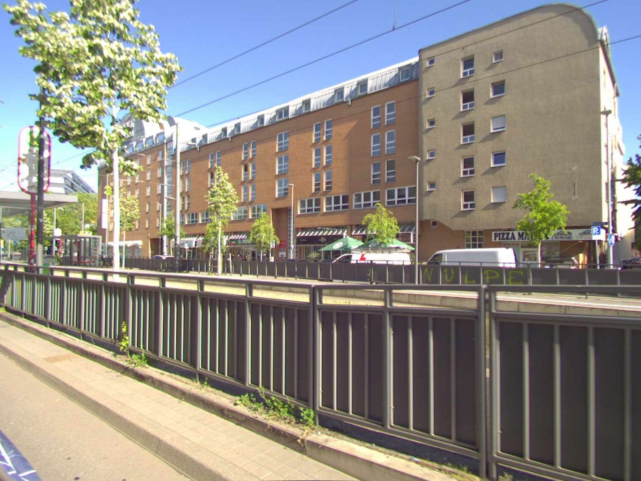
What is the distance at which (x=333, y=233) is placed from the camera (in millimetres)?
42536

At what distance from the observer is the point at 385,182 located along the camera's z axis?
39.0 metres

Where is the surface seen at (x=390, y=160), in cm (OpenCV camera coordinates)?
(677, -750, 3864)

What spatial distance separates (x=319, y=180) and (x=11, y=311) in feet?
131

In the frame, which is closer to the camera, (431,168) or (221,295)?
(221,295)

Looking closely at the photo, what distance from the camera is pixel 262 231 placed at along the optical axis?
131 ft

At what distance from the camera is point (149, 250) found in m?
69.5

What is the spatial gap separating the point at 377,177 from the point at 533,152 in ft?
50.3

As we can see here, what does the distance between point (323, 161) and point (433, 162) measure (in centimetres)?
1327

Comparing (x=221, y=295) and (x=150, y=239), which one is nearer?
(x=221, y=295)

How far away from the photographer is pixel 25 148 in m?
8.06

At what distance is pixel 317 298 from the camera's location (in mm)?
13737

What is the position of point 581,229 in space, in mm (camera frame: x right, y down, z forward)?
(18050, -763, 28041)

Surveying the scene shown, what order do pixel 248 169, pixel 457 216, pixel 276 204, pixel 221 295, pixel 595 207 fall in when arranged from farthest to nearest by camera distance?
pixel 248 169 → pixel 276 204 → pixel 457 216 → pixel 595 207 → pixel 221 295

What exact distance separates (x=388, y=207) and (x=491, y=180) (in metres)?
9.84

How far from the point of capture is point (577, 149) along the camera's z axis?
92.6 ft

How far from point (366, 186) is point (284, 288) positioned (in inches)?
1047

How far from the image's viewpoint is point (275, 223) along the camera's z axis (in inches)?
1963

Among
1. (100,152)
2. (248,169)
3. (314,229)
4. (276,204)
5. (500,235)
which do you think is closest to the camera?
(100,152)

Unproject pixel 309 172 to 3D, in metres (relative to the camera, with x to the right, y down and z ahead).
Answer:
(-1.23, -7.49, 45.24)

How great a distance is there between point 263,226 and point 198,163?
25.3 meters

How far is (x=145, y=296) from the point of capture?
14.1 meters

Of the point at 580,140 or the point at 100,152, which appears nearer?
the point at 100,152
